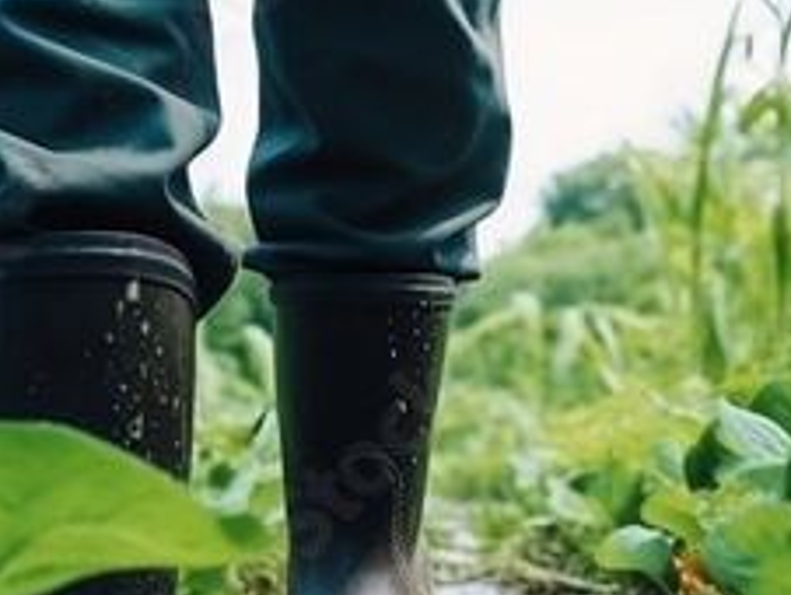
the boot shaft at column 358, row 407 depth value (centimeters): 207
